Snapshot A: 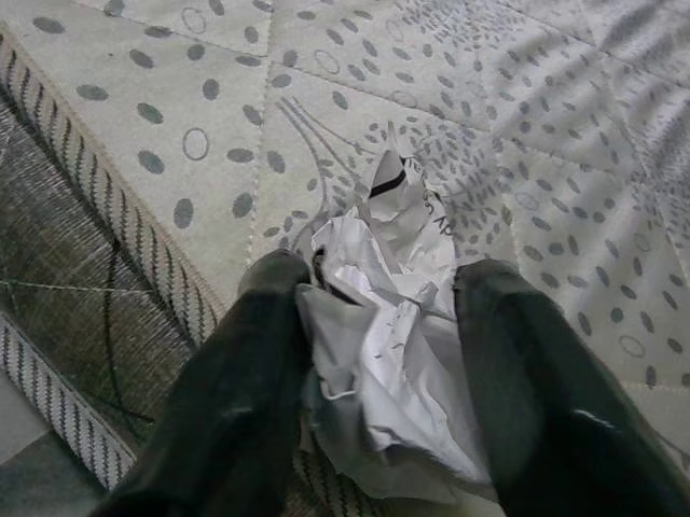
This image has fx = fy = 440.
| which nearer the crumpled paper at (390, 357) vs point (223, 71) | the crumpled paper at (390, 357) |
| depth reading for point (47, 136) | 11.7cm |
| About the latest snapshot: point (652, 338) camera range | 17.2cm |
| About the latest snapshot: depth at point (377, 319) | 8.6cm |
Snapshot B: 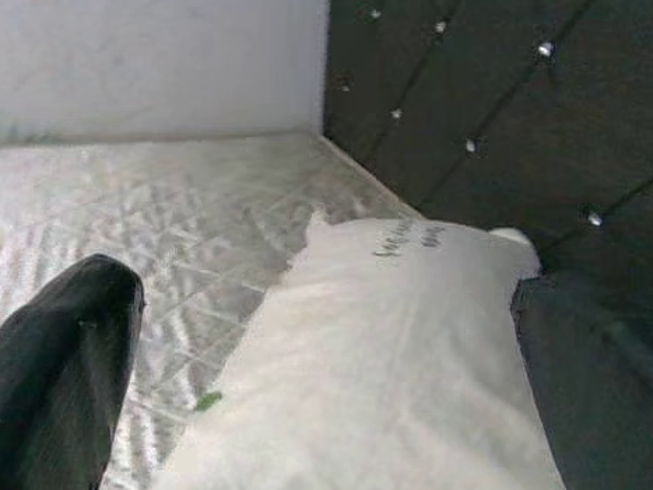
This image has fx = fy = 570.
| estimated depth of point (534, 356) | 10.2cm |
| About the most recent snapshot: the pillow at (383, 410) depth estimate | 43.0cm |
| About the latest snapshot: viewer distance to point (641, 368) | 7.3cm |
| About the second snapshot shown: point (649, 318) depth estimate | 8.1cm |
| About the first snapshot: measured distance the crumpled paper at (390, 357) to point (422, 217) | 5.4cm |
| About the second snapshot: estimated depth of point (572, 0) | 76.8cm |
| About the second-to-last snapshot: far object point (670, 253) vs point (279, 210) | point (670, 253) |
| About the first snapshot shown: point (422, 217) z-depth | 12.4cm |
